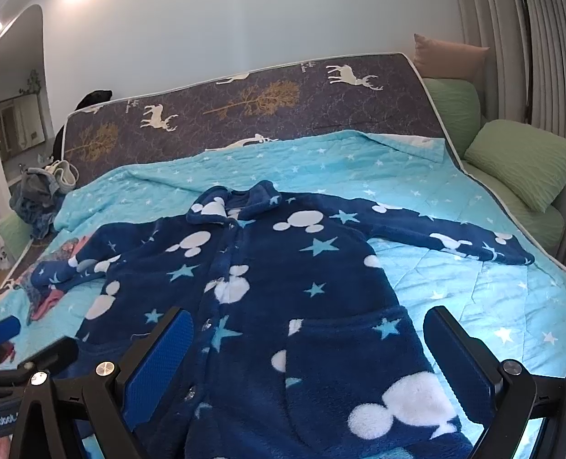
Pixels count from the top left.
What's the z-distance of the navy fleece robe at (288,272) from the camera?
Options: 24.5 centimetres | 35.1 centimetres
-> 35.1 centimetres
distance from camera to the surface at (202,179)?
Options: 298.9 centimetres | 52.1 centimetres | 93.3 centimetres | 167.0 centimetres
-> 93.3 centimetres
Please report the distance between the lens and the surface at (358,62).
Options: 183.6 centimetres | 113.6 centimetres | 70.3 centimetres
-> 113.6 centimetres
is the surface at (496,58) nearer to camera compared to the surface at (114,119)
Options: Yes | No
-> Yes
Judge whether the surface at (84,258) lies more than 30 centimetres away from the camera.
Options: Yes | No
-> Yes
